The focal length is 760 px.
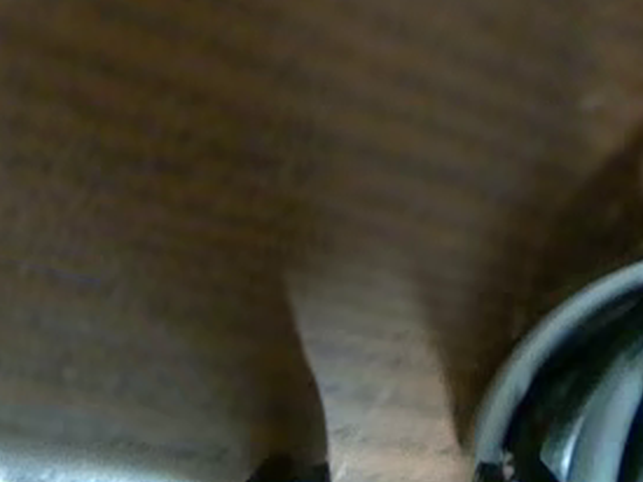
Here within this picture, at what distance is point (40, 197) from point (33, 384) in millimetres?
21

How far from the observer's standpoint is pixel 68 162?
75mm

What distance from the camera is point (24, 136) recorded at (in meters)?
0.073

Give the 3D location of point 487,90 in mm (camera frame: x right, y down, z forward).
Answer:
(18, -17, 82)

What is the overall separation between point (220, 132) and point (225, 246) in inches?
0.50

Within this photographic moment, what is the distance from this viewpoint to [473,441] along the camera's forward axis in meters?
0.102

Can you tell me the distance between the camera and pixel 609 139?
89 millimetres

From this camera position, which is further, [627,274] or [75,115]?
[627,274]

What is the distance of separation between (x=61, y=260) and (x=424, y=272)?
0.040 metres

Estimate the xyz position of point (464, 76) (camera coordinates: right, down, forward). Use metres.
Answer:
(0.016, -0.018, 0.081)

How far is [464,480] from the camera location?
10.6cm

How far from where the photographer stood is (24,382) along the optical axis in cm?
8.4

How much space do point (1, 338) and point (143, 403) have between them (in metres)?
0.017

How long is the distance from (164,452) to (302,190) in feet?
0.117

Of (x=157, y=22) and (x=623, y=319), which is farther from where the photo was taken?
(x=623, y=319)

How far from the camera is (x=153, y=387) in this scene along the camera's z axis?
0.288 ft

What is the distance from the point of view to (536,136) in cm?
8.6

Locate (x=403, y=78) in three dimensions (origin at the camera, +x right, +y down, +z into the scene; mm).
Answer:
(9, -17, 80)

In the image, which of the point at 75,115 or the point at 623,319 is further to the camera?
the point at 623,319

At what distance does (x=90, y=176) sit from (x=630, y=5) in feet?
0.200

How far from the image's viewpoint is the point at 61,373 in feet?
0.276
